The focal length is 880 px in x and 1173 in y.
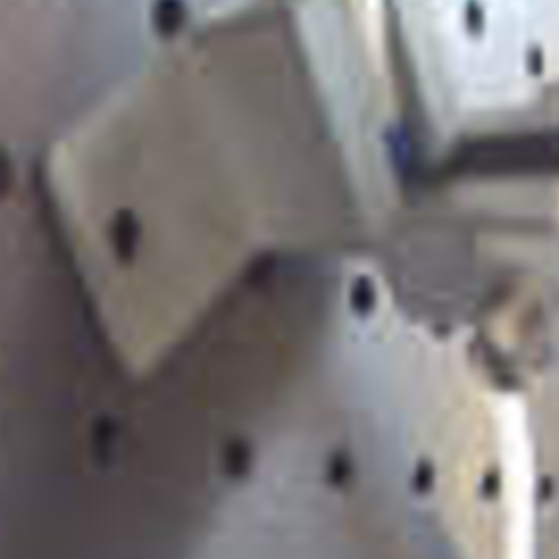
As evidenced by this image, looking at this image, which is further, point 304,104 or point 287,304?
point 287,304

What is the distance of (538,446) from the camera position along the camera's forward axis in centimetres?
20.4

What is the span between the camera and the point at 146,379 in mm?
132

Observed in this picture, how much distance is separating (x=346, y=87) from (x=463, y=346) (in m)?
0.08

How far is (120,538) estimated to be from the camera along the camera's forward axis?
0.427 feet

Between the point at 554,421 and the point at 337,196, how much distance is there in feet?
0.36

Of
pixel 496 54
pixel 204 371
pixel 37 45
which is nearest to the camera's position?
pixel 37 45

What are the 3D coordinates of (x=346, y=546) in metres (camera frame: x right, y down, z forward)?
(0.013, 0.038, 0.162)

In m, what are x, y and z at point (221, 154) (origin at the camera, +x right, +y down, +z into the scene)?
(-0.009, -0.015, 0.135)

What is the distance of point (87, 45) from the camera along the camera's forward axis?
122mm

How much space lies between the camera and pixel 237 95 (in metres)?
0.13

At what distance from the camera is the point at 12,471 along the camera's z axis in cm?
11.8

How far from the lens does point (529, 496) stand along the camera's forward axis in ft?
0.66

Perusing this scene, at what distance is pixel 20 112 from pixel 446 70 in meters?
0.06

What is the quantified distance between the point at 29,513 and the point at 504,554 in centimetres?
11.9

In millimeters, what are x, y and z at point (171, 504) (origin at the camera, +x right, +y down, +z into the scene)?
(-17, 27, 136)

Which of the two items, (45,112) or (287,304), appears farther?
(287,304)

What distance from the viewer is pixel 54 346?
0.399 feet

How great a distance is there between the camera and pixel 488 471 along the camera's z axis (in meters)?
0.20

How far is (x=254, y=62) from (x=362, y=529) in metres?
0.08

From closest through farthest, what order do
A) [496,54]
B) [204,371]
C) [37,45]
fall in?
[37,45], [204,371], [496,54]

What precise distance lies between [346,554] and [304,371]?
0.03 m

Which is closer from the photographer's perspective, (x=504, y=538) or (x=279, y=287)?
(x=279, y=287)
